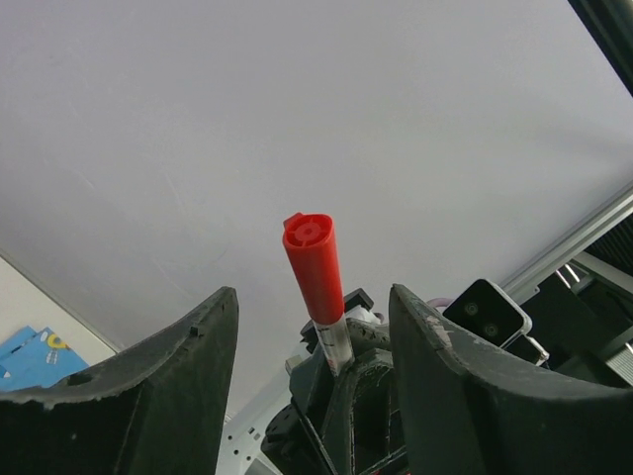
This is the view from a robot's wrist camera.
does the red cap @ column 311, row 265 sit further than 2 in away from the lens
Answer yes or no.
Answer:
yes
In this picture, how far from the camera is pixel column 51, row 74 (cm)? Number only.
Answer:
66.9
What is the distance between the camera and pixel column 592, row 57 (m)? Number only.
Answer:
0.668
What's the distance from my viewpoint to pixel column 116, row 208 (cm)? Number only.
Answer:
73.3
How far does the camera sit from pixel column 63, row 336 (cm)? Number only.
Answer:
66.7
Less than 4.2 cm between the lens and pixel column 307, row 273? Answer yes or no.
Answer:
no
